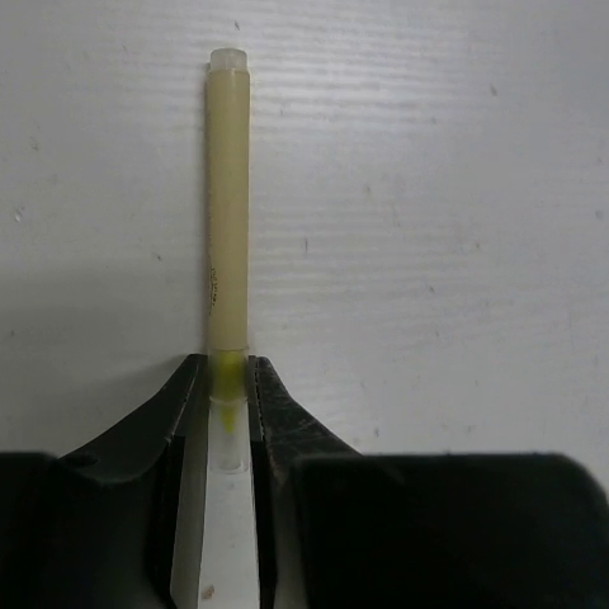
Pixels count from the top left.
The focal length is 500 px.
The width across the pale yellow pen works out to 11 mm.
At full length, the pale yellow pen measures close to 124 mm.
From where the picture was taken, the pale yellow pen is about 135 mm away.
